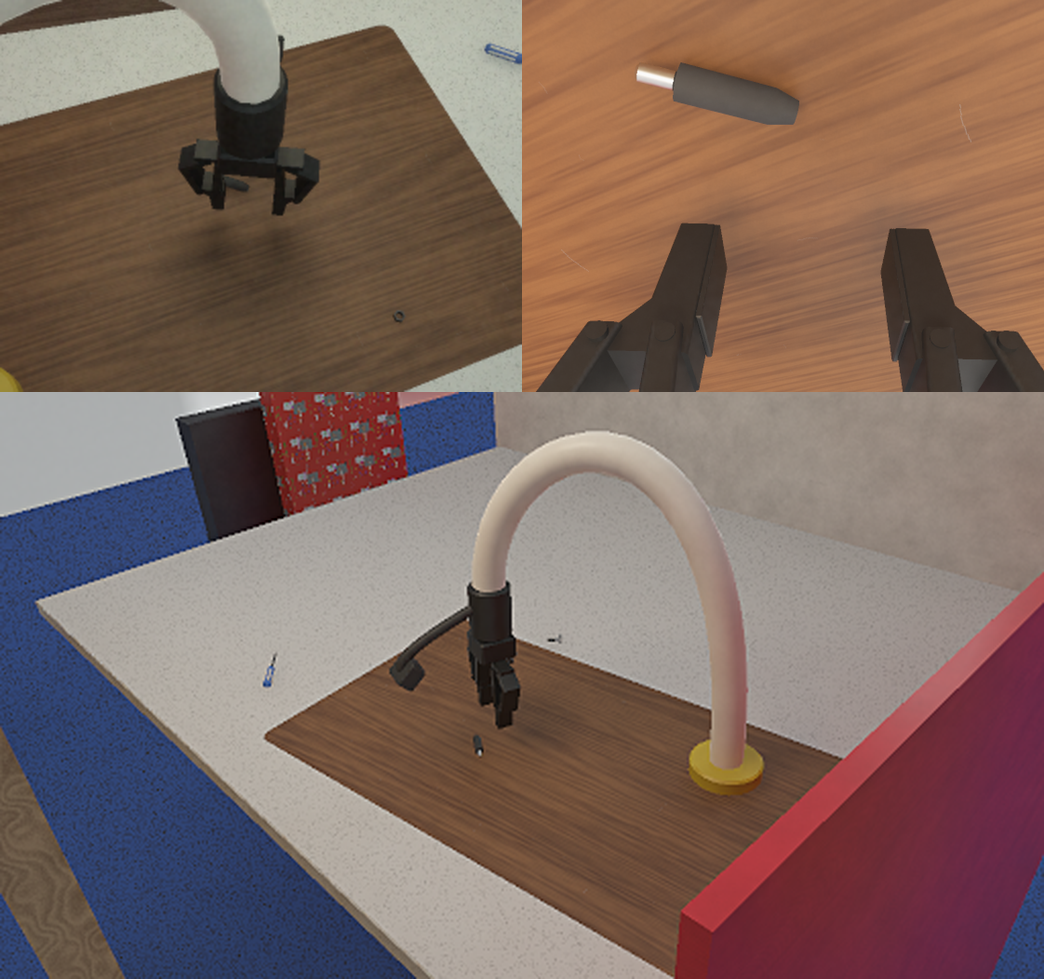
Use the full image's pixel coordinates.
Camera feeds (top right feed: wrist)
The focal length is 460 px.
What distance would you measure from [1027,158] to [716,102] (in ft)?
0.328

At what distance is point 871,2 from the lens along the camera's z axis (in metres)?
0.117

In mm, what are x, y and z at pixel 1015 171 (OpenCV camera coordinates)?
(77, -8, 150)

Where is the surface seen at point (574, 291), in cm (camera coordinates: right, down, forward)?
(-9.1, 4.2, 20.5)

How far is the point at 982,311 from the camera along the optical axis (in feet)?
0.664

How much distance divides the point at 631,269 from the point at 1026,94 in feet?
0.521

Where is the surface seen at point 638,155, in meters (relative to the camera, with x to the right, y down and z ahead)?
(-0.047, -0.013, 0.153)

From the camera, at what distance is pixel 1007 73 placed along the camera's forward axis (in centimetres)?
12.7

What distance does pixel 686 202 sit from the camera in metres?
0.166

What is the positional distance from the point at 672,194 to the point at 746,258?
41mm

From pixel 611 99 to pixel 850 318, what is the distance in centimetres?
13.8

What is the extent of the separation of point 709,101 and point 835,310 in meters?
0.120

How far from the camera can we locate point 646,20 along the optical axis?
12.3 centimetres

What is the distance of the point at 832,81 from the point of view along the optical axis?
132 millimetres

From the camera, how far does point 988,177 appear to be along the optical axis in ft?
0.498

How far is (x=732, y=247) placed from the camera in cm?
18.1

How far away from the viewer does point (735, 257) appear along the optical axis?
185mm
